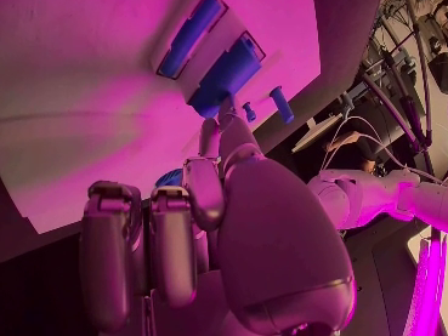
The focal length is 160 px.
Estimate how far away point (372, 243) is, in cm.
201.0
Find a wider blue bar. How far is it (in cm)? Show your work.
Location: (228, 78)
Endpoints: (213, 64), (239, 89)
Span in pixels = √((239 − 213)² + (89 − 64)²) = 36 px
Actual span ≈ 2.4 cm
Distance = focal length × actual span / span in pixels = 160 × 2.4 / 36 = 10.7 cm
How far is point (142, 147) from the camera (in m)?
0.17
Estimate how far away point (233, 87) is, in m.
0.12
